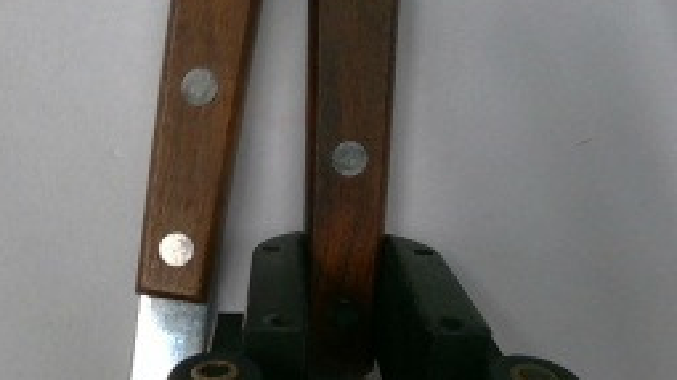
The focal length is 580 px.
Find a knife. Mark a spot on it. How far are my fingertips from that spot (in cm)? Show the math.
Where the fingertips would meet: pixel (329, 283), depth ≈ 11.2 cm
Knife: pixel (203, 131), depth ≈ 9.7 cm
Ahead = object depth − fingertip depth = 9.7 − 11.2 = -1.5 cm
Right of the fingertips ≈ -2.2 cm
Down from the fingertips ≈ -2.7 cm
Distance = √(ahead² + right² + down²) = √((-1.5)² + (-2.2)² + (-2.7)²) = 3.8 cm
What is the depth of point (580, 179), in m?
0.11
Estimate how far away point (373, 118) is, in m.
0.08
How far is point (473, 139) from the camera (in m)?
0.11
